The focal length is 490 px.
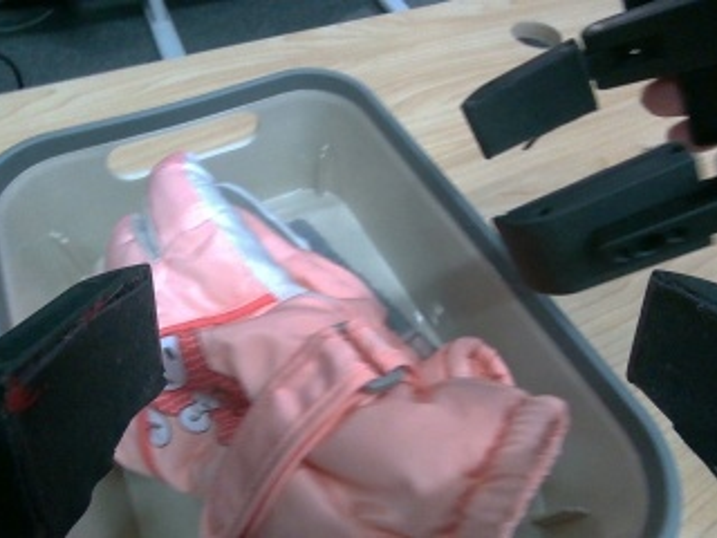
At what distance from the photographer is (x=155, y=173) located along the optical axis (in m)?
0.194

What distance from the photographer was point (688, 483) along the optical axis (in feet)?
0.801

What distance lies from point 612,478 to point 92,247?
0.921ft

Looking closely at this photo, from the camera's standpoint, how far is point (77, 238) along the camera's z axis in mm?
265

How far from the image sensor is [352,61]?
434 mm

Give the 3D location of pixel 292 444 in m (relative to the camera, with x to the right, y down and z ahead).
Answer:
(-0.016, 0.043, 0.118)

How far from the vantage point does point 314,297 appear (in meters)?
0.152

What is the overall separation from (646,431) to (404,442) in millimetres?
103

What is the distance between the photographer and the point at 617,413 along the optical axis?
0.579ft

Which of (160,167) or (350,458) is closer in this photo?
(350,458)

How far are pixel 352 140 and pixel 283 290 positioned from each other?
156 millimetres

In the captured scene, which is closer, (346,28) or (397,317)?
(397,317)

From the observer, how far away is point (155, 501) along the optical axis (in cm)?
21.8

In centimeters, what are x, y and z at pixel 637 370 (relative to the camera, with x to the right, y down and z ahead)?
(5.1, 1.9, 8.9)

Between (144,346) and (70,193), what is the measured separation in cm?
20.8

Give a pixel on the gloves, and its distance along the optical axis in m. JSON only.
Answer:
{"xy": [323, 404], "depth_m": 0.121}

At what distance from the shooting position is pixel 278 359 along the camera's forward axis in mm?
134
